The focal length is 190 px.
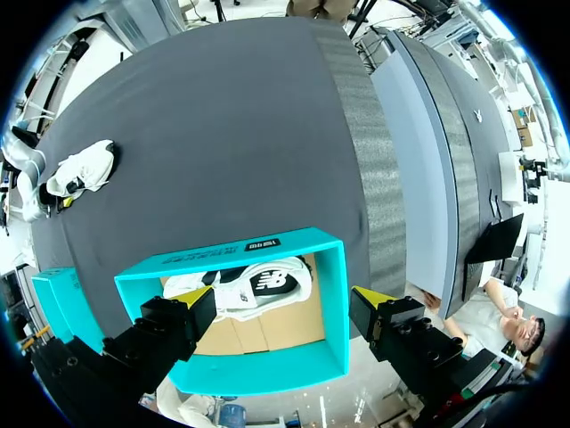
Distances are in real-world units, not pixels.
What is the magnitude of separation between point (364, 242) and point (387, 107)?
70.4 cm

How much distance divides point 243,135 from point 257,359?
1.662 feet

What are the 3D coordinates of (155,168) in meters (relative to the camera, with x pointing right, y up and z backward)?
(-0.278, 0.108, -0.330)

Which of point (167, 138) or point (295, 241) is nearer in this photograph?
point (295, 241)

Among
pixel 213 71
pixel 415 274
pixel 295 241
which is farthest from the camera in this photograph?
pixel 415 274

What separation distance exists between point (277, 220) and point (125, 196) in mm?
367

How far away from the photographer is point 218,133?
343 millimetres

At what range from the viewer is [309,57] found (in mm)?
349

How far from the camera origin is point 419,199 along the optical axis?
0.65 m

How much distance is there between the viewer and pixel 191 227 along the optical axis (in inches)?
13.84

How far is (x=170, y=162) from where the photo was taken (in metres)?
0.33

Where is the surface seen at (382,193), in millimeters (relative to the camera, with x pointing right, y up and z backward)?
(233, 60, -398)

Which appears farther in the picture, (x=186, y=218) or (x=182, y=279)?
(x=186, y=218)

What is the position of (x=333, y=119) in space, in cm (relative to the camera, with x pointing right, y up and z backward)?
(11.1, 22.0, -36.9)

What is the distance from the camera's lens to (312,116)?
1.189 feet

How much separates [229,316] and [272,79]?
48.9 centimetres

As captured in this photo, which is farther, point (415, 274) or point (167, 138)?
point (415, 274)

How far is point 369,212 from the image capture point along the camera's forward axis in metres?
0.40

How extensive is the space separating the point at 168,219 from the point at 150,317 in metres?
0.34

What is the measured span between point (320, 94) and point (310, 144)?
135 mm

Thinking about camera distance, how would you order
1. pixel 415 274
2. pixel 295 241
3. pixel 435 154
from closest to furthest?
pixel 295 241 < pixel 435 154 < pixel 415 274

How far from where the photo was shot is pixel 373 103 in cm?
37.9

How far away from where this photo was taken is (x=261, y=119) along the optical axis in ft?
1.15
